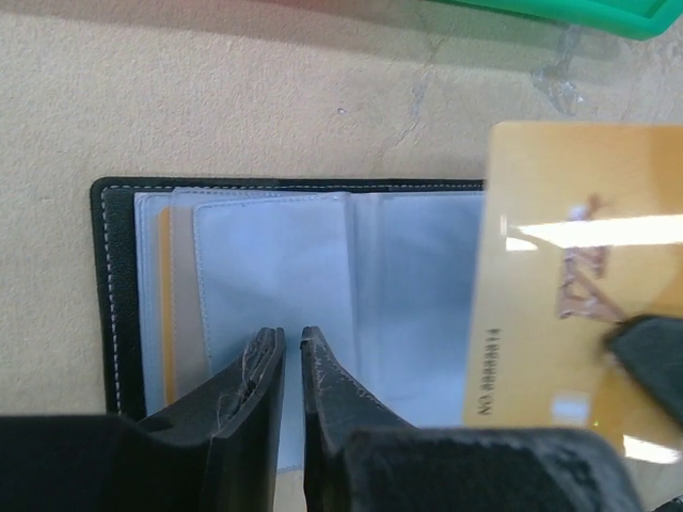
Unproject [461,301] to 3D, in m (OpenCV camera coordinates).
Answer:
(0.047, 0.018, 0.185)

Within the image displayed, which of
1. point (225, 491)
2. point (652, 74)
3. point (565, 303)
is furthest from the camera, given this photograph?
point (652, 74)

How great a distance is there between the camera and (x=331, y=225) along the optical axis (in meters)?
0.156

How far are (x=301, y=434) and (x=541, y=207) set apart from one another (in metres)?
0.106

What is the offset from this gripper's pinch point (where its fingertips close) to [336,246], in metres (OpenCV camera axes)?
(0.015, -0.029, 0.010)

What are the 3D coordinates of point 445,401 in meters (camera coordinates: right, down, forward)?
(0.042, 0.059, 0.186)

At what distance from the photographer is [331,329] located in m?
0.158

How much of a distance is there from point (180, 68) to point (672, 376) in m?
0.156

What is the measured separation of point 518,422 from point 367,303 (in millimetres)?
65

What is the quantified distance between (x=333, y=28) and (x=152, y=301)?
113 mm

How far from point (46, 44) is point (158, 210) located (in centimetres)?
5.4

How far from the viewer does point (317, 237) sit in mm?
154

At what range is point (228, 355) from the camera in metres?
0.143

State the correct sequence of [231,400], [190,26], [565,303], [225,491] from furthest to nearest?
[190,26], [565,303], [231,400], [225,491]

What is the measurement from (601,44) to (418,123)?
4.85 inches

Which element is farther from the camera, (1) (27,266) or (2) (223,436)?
(1) (27,266)

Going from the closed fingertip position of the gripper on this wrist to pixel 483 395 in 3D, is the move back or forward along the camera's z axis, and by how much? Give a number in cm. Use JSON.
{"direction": "back", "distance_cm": 2.7}

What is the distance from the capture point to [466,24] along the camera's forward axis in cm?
19.3

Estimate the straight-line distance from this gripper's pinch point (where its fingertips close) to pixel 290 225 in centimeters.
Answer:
3.6

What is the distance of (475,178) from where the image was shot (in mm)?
201

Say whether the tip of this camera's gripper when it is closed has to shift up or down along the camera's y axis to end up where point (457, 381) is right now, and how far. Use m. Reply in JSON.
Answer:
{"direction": "down", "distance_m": 0.024}

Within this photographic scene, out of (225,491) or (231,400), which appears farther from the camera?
(231,400)

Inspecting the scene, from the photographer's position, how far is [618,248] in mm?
113

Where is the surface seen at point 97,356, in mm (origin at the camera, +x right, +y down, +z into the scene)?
(-73, 30, 133)

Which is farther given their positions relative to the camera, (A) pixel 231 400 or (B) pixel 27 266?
(B) pixel 27 266

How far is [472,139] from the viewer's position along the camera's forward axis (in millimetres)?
199

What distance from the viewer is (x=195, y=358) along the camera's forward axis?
13.9 cm
